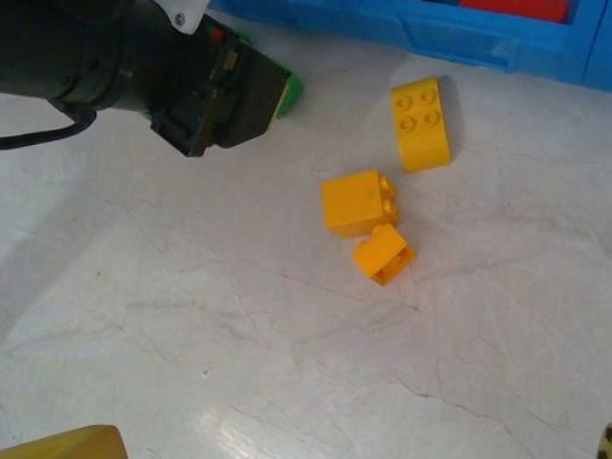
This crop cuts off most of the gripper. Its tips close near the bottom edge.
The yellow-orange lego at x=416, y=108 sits 0.263m from the gripper's fingertips.
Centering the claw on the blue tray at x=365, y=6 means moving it 0.005m right and 0.089m up.
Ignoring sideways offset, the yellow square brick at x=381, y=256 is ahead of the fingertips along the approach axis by 0.194m.
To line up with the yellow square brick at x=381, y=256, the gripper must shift right.
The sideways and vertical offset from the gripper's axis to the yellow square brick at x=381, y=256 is 0.014m right and 0.047m down.
